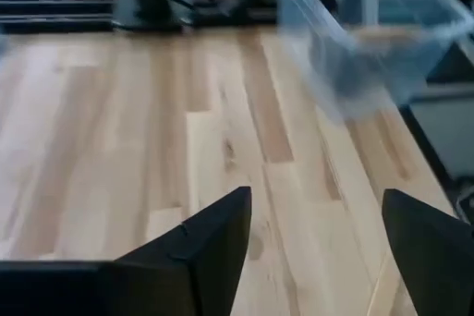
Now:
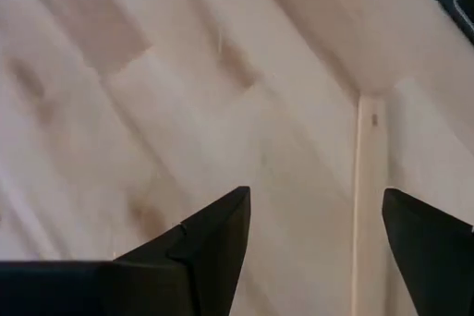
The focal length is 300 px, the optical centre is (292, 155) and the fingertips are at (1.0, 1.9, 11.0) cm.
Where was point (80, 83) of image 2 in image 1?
[253, 161]
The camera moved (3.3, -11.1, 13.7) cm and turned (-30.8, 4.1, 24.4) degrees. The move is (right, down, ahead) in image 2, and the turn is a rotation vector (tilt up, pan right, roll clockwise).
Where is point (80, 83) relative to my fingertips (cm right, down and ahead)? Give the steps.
Match in image 1: (253, 161)
Lens distortion: small
With the camera's turn undone = (253, 161) rotated by (30.8, -4.1, -24.4) degrees = (194, 14)
Disparity in x = 194 − 80 = 114 px
Pixels from centre = 194 − 292 = -98 px
Depth = (focal length × move right − pixels from centre × move ahead) / disparity = (300 × 3.3 − (-98) × 13.7) / 114 = (990 − (-1342.6)) / 114 = 2332.6 / 114 = 20.5 cm
Right of the camera ≈ -14.7 cm
Down from the camera ≈ -4.9 cm
Offset = (right, down, depth) − fingertips = (-14.7, -4.9, 20.5) − (1.0, 1.9, 11.0) = (-15.7, -6.8, 9.5) cm
Is that point where the fingertips would close? no
